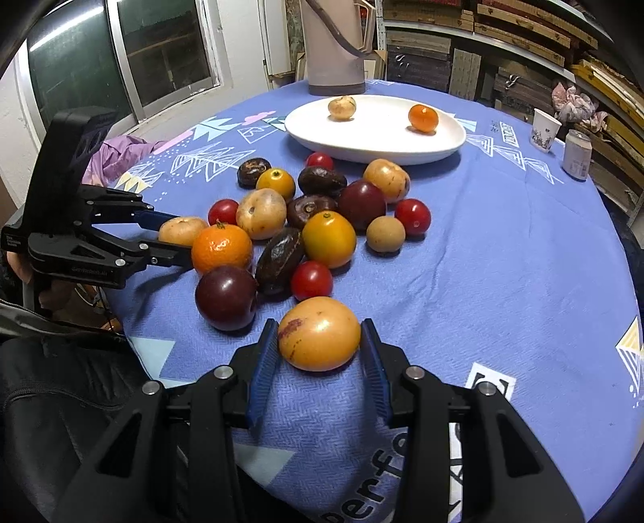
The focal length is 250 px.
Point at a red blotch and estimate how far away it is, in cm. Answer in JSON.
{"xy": [290, 328], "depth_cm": 11.1}
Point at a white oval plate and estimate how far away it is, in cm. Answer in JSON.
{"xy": [374, 136], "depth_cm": 30.9}
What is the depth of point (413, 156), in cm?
22.3
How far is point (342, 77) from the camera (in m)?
0.486
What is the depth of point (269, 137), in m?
0.356
